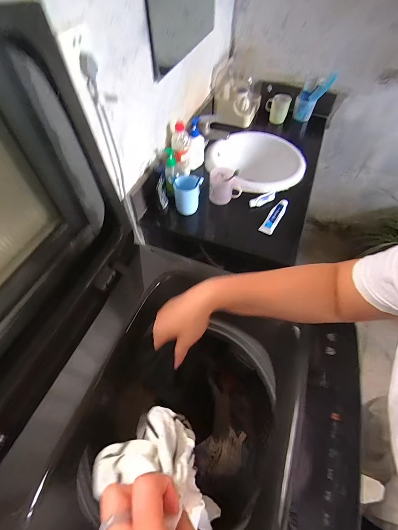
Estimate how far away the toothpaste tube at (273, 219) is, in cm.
90.3
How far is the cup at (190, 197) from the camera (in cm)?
89.7
